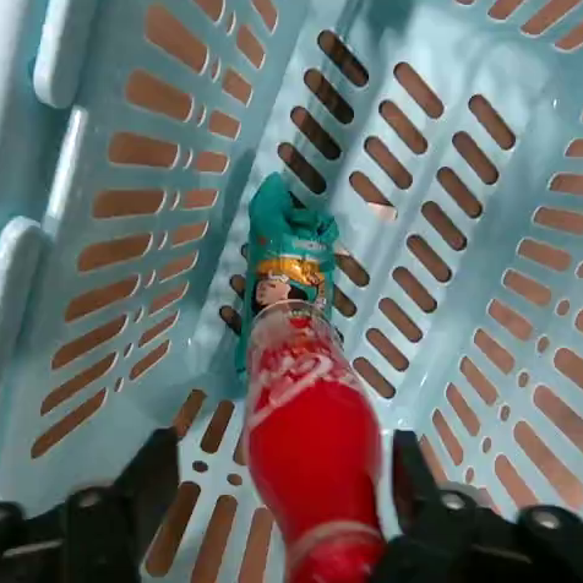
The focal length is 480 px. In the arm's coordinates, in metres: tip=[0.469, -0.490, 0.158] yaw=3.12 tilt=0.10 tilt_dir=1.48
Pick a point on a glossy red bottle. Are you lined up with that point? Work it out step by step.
Glossy red bottle: pixel (310, 461)
Going straight down, the gripper lands at: (286, 449)
Error right in the picture ≈ 0.008 m
Error up in the picture ≈ 0.012 m (measured in the arm's xy plane; from this camera angle, the point appears below the landing spot)
Picture right, in the arm's axes = (cos(yaw), sin(yaw)) = (cos(3.12), sin(3.12)) = (-1.000, 0.022)
Picture up, in the arm's axes = (-sin(yaw), cos(yaw)) = (-0.022, -1.000)
Move = error right * picture right + error up * picture up = 0.008 * (-1.000, 0.022) + 0.012 * (-0.022, -1.000) = (-0.008, -0.012) m
Goal = tip + move = (0.469, -0.490) + (-0.008, -0.012) = (0.461, -0.502) m
Length of the move = sqrt((-0.008)^2 + (-0.012)^2) = 0.014 m
Lined up (within 0.02 m)? 0.014 < 0.02, so yes
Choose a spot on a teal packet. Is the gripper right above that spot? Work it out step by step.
Teal packet: pixel (287, 241)
Going straight down, the gripper lands at: (286, 449)
Error right in the picture ≈ -0.007 m
Error up in the picture ≈ 0.057 m
Picture right, in the arm's axes = (cos(yaw), sin(yaw)) = (cos(3.12), sin(3.12)) = (-1.000, 0.022)
Picture up, in the arm's axes = (-sin(yaw), cos(yaw)) = (-0.022, -1.000)
Move = error right * picture right + error up * picture up = -0.007 * (-1.000, 0.022) + 0.057 * (-0.022, -1.000) = (0.006, -0.057) m
Goal = tip + move = (0.469, -0.490) + (0.006, -0.057) = (0.475, -0.547) m
Length of the move = sqrt(0.006^2 + (-0.057)^2) = 0.057 m
Lined up (within 0.02 m)? 0.057 >= 0.02, so no
